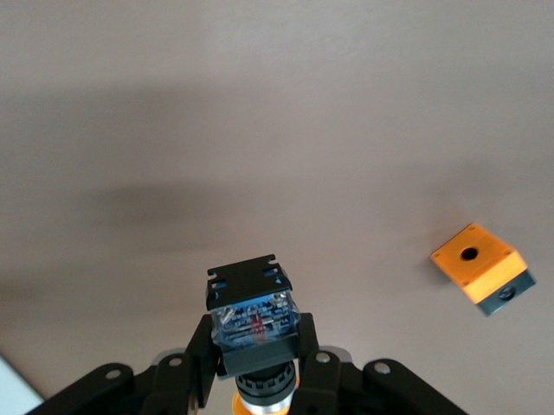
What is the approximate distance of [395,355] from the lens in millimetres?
521

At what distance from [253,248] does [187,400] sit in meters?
0.321

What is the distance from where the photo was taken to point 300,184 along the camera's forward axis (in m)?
0.385

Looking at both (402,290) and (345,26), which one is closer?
(345,26)

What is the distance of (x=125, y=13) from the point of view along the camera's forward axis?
29.7 cm

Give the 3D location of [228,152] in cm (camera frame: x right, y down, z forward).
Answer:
(-5.5, -6.0, 36.0)

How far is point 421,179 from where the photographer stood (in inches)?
15.78

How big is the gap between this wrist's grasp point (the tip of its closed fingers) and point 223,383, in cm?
39.9

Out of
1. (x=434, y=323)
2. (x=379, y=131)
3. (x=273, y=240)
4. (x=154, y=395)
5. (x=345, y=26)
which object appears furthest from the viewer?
(x=434, y=323)

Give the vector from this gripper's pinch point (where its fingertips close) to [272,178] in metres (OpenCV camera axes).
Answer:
(0.003, -0.094, 0.214)

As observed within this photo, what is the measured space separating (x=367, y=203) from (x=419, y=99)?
0.422ft

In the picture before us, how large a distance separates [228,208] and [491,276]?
31.0cm

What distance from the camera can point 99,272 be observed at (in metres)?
0.399

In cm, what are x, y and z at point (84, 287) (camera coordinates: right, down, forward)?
(-23.7, 9.6, 40.4)

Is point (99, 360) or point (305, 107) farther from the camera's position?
point (99, 360)

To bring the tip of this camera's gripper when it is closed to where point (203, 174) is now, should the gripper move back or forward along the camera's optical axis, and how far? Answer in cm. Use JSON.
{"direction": "forward", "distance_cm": 20.2}

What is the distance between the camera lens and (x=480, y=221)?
437mm

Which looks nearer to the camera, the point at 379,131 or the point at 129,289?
the point at 379,131

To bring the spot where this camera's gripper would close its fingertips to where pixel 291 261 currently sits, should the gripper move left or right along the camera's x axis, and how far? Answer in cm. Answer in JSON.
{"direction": "right", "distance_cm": 2.6}

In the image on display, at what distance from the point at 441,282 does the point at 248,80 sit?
0.375 metres

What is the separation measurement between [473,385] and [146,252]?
22.99 inches

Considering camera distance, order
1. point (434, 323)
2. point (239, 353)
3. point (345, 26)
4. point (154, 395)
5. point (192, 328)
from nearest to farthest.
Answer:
point (154, 395) < point (239, 353) < point (345, 26) < point (192, 328) < point (434, 323)

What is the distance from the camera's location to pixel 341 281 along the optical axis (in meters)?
0.448

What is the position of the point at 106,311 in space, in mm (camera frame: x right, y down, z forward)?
(-220, 131, 422)

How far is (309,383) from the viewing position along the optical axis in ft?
0.331

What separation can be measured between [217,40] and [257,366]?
290mm

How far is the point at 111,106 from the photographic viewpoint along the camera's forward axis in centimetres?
32.7
